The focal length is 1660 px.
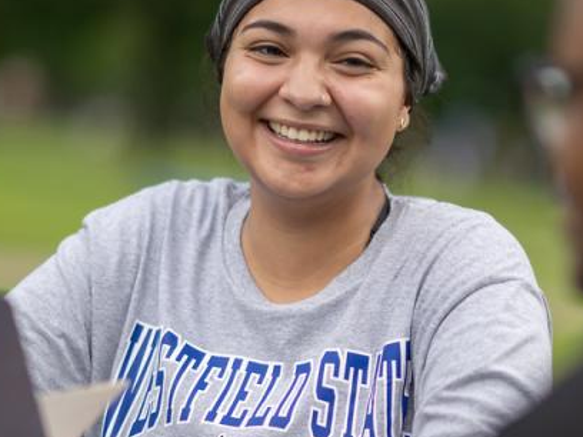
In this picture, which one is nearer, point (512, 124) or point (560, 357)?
point (560, 357)

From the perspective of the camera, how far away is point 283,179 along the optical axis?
9.41 ft

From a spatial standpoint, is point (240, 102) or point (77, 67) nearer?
point (240, 102)

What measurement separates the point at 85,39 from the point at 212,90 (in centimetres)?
4086

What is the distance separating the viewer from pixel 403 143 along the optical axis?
3307 millimetres

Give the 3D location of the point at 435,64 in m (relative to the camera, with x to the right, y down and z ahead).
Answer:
(0.27, -0.29, 3.11)

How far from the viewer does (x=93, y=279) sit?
2951 mm

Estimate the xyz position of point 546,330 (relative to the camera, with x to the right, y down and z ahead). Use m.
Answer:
(0.40, 0.18, 2.58)

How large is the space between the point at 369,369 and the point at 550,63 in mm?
1170

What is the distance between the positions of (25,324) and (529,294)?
0.91 meters

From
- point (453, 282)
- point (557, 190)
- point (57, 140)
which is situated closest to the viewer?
point (557, 190)

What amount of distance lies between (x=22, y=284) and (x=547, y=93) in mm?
1615

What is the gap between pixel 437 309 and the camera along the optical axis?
263 centimetres

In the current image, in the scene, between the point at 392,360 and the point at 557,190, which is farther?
the point at 392,360

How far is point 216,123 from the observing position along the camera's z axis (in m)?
3.26

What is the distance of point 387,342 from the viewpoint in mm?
2677

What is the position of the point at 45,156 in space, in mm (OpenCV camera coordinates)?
(-6405, -1616, 43559)

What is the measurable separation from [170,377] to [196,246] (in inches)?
12.2

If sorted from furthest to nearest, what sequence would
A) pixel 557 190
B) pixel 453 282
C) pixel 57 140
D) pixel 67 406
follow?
1. pixel 57 140
2. pixel 453 282
3. pixel 67 406
4. pixel 557 190

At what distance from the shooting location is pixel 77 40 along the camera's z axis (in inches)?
1670

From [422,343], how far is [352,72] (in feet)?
1.71

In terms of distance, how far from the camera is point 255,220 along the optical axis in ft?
9.79

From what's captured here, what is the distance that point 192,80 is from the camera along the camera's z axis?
156 feet
